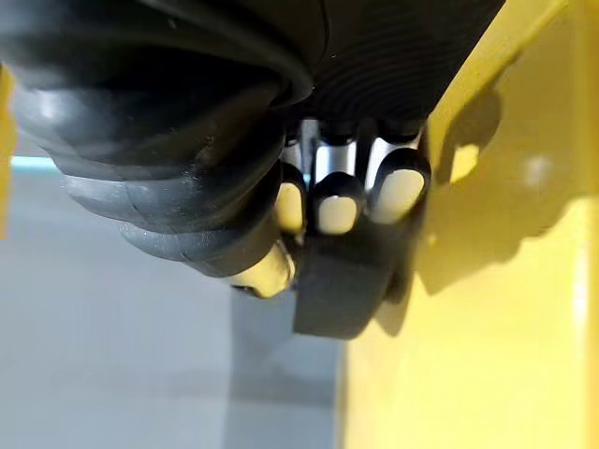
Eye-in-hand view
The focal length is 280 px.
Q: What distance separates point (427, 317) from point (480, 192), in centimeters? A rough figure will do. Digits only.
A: 8
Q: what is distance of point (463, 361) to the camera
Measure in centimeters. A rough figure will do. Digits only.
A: 12
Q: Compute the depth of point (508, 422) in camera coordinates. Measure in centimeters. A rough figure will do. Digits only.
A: 9
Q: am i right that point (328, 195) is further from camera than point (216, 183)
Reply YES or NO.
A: YES.
